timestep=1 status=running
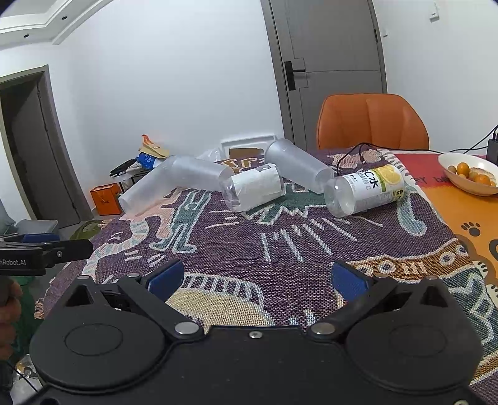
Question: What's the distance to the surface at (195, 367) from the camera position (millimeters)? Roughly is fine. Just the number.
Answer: 42

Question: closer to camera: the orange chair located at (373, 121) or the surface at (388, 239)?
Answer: surface at (388, 239)

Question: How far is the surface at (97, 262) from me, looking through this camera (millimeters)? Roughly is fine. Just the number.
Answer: 327

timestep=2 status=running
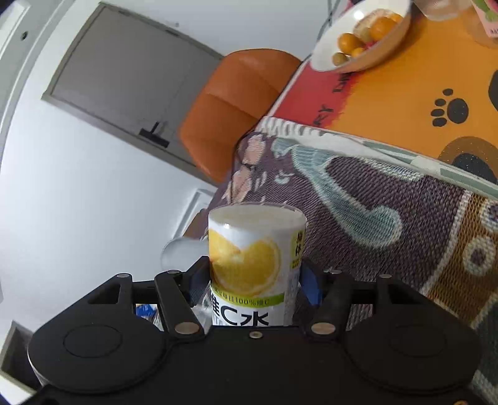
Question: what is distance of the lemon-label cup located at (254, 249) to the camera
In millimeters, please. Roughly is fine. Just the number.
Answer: 100

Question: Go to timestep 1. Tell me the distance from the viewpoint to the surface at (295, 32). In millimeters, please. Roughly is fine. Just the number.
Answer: 1308

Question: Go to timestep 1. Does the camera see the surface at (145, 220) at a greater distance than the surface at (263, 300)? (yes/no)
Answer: yes

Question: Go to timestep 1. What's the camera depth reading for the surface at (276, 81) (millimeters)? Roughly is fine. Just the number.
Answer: 1520

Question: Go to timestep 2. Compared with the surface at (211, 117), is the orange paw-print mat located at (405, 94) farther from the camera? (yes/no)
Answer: no

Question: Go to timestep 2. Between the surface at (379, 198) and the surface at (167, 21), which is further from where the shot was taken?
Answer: surface at (167, 21)

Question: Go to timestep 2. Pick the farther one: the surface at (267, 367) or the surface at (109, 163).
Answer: surface at (109, 163)

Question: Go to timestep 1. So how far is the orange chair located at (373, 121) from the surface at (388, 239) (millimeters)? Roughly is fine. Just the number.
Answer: 689

